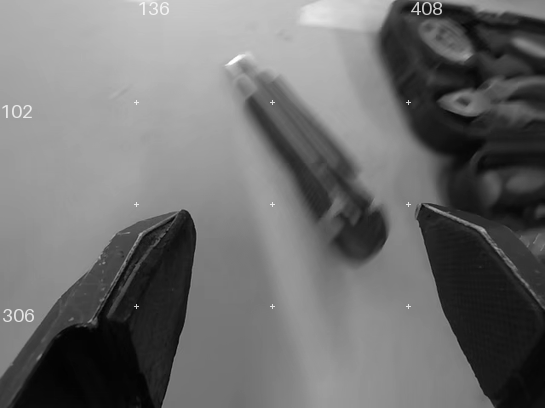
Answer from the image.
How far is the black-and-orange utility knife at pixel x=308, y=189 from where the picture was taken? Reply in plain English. About 18.4 cm from the camera.
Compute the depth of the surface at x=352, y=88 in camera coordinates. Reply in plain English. It's 23.3 cm away.
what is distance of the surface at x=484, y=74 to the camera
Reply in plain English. Around 24.7 cm.
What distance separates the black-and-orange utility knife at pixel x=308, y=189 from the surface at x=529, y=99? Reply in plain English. About 19.2 cm apart.
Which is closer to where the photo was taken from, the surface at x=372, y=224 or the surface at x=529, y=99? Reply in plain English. I'd say the surface at x=372, y=224.
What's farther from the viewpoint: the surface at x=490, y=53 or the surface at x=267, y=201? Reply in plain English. It's the surface at x=490, y=53.
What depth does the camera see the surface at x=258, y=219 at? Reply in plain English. About 17.1 cm.
